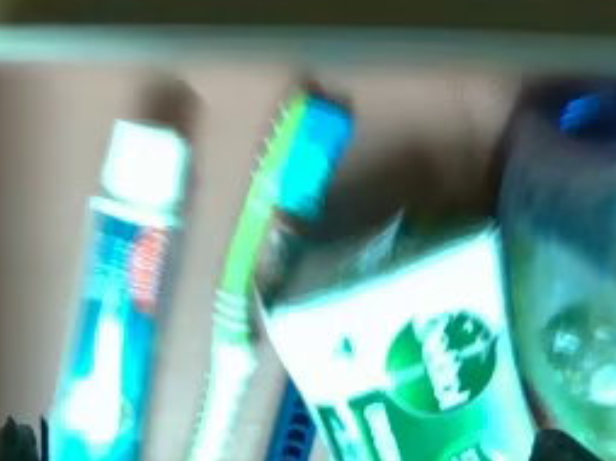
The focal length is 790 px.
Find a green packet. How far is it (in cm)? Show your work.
Pixel: (394, 348)
Edge pixels: (325, 445), (518, 375)
Apparent size = √((518 - 325)² + (445 - 375)²) = 205 px
Actual size ≈ 5.2 cm
Distance = focal length × actual size / apparent size = 790 × 5.2 / 205 = 20.0 cm
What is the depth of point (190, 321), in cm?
22.2
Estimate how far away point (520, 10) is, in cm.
21.3
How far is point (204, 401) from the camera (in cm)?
22.3
